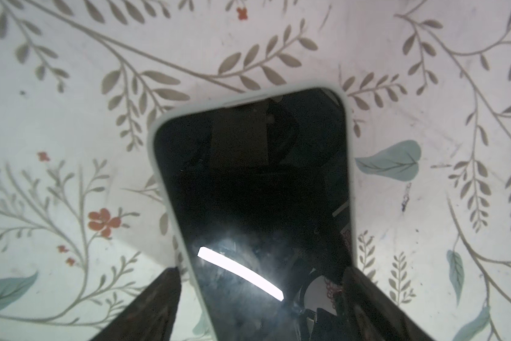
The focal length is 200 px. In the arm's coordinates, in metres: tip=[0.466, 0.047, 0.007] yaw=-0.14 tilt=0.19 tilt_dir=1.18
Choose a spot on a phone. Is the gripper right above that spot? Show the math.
Phone: at (251, 158)
Where the gripper would land: (258, 273)
Offset right in the image ≈ -0.003 m
Offset up in the image ≈ 0.052 m
Image right, in the arm's axes = (cos(yaw), sin(yaw)) = (cos(-0.14), sin(-0.14)) = (0.990, -0.140)
Image up, in the arm's axes = (-sin(yaw), cos(yaw)) = (0.140, 0.990)
Move = offset right * image right + offset up * image up = -0.003 * (0.990, -0.140) + 0.052 * (0.140, 0.990) = (0.004, 0.052) m
Goal = tip + move = (0.466, 0.047) + (0.004, 0.052) = (0.470, 0.099) m
Distance to move = sqrt(0.004^2 + 0.052^2) = 0.052 m
Lined up (within 0.02 m)? 0.052 >= 0.02, so no
